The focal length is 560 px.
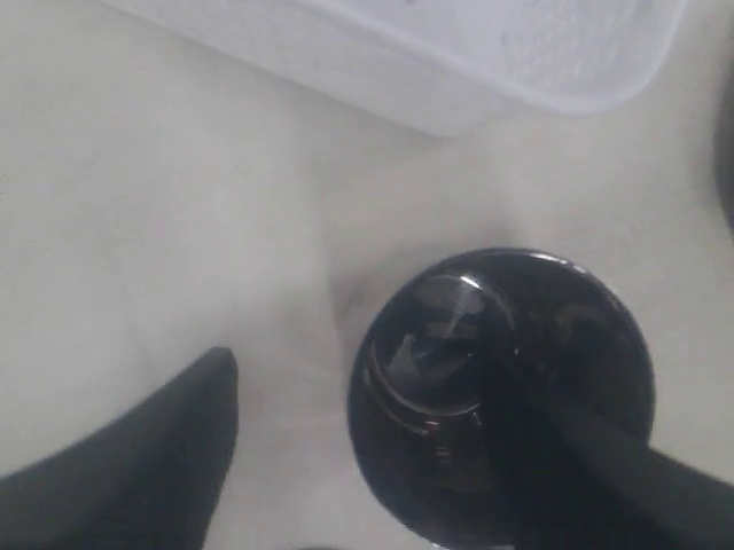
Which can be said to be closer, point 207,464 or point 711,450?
point 207,464

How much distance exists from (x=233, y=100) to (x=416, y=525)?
0.525 ft

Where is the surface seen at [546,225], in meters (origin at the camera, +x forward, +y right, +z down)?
(0.226, 0.072, -0.010)

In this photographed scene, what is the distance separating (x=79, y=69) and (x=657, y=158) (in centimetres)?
22.7

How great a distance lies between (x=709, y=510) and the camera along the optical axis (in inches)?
2.38

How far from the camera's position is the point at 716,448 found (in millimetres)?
232

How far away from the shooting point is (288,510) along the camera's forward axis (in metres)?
0.218

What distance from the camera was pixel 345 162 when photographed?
220 mm

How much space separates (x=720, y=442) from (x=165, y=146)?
0.250m

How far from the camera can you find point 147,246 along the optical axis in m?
0.213

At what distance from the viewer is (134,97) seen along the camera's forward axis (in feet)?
0.699

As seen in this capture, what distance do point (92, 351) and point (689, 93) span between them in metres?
0.254

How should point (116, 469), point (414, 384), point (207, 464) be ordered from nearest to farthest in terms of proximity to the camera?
point (116, 469) → point (207, 464) → point (414, 384)

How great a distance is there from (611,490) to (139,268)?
0.613 ft

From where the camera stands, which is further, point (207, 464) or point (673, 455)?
point (673, 455)

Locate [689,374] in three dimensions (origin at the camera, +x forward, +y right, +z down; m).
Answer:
(0.231, 0.132, 0.050)

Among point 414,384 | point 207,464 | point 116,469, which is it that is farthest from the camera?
point 414,384

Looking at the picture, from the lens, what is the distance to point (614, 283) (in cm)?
22.9

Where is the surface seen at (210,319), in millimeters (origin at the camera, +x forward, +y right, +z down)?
(215, -59, 26)

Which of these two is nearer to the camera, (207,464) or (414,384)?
(207,464)

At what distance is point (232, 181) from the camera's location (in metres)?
0.216

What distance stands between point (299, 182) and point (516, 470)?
14.4 cm

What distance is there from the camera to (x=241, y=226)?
0.710ft
